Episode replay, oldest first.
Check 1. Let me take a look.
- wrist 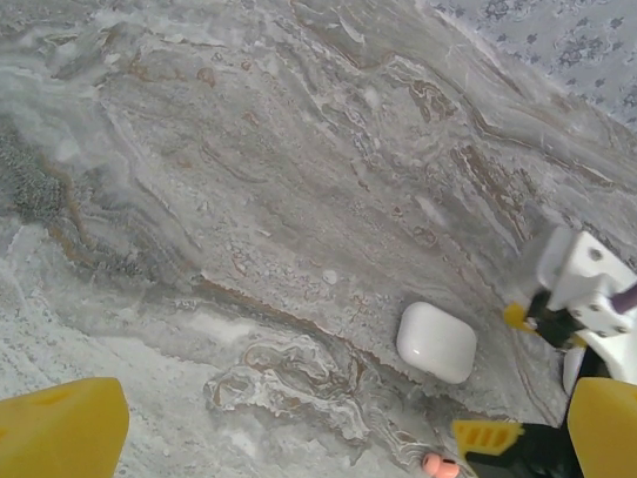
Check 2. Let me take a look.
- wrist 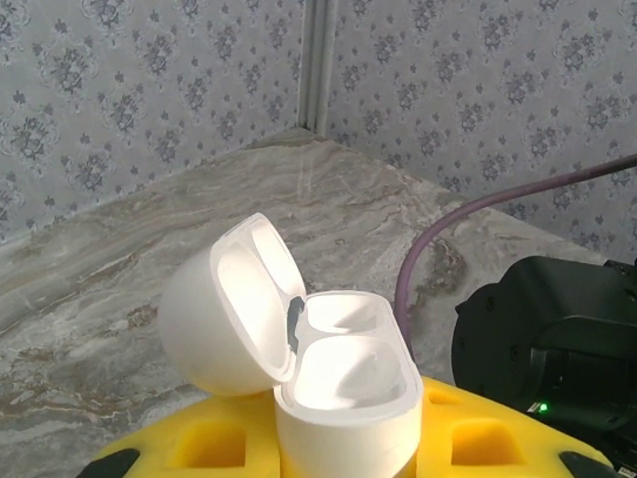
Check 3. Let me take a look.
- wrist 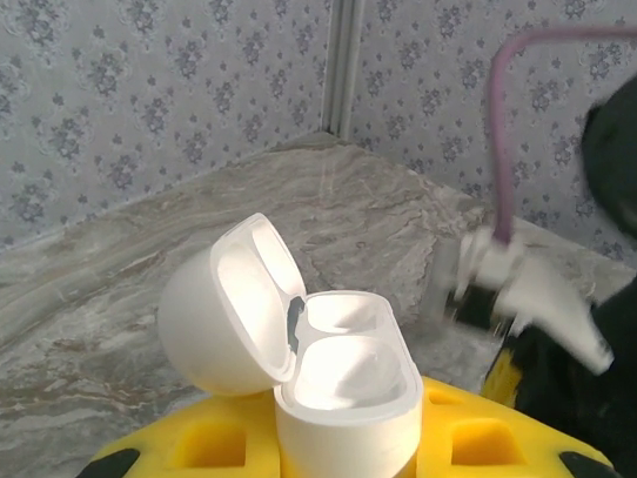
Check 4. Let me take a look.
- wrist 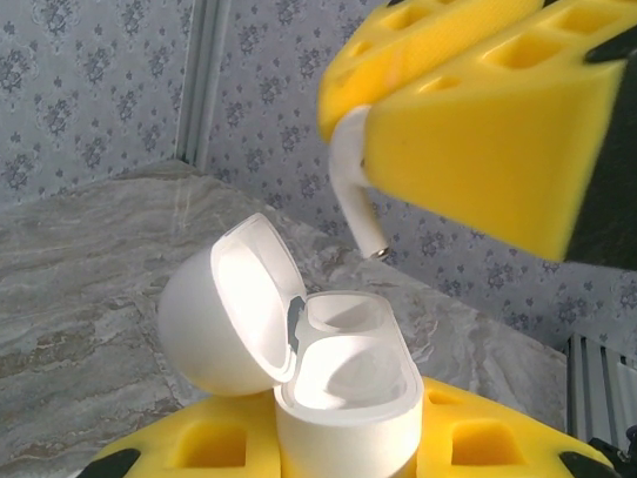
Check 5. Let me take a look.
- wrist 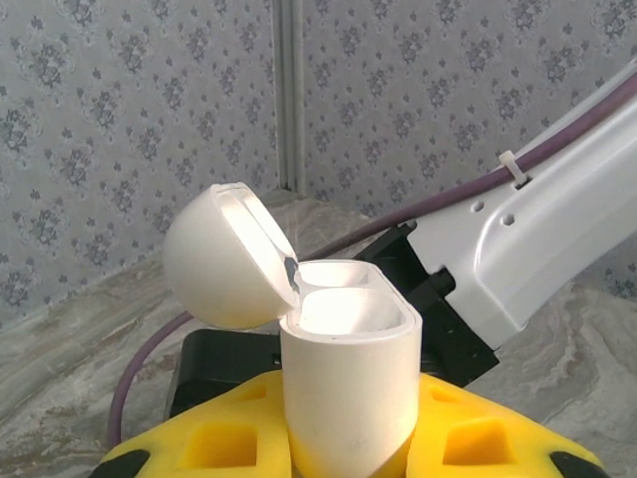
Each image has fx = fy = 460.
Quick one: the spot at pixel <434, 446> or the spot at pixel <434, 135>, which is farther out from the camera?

the spot at pixel <434, 135>

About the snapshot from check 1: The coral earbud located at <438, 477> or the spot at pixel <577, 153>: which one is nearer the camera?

the coral earbud located at <438, 477>

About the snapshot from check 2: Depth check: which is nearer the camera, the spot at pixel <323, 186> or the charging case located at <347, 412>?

the charging case located at <347, 412>

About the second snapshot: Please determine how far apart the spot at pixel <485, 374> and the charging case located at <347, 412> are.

15.6cm

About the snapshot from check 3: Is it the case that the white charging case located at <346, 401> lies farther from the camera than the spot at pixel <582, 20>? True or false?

false

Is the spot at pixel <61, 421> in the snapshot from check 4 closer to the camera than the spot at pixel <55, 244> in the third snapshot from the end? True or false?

true

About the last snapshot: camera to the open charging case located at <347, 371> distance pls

6.1cm

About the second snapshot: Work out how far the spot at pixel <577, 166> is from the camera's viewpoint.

64.8cm

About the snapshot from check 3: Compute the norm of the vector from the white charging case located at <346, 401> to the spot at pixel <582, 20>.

69.3cm

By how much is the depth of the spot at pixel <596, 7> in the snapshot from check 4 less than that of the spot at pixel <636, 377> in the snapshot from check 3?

10.9cm

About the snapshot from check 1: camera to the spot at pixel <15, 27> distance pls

28.6cm

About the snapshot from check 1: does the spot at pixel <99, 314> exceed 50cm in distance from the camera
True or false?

false

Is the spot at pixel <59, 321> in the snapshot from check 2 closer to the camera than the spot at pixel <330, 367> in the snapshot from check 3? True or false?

false

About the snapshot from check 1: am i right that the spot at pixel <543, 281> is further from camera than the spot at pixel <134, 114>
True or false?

false

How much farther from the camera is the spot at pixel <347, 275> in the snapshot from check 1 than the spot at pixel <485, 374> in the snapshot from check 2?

12.6cm

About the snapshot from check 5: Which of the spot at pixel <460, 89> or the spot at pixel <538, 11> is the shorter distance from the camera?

the spot at pixel <538, 11>

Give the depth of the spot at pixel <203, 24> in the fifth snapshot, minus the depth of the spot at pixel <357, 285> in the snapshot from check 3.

19.5cm

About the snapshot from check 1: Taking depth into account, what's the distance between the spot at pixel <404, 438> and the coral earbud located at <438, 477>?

3.0cm

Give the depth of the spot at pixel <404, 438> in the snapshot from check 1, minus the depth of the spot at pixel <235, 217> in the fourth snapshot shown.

-41.7cm

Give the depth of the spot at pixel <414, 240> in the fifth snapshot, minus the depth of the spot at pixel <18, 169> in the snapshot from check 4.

-37.5cm

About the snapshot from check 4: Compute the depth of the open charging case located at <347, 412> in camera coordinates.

6.0cm

